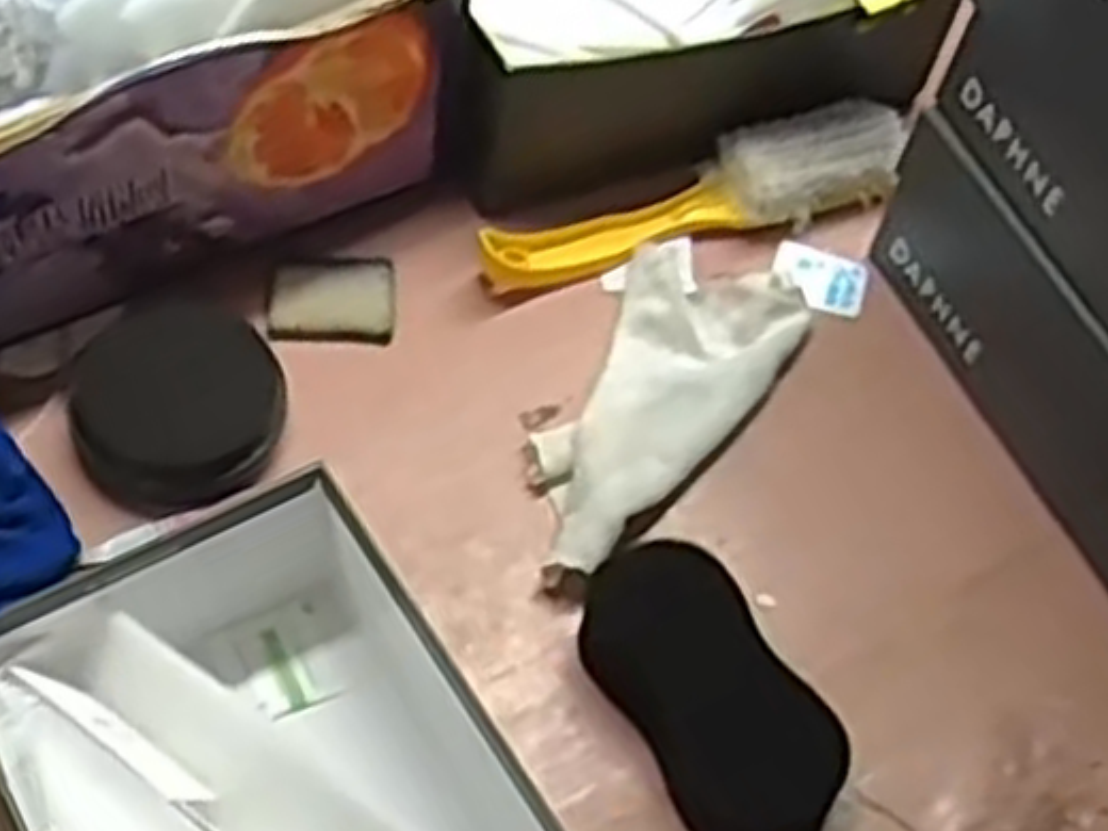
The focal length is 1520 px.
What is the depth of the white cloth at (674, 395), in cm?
68.9
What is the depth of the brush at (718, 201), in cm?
74.0
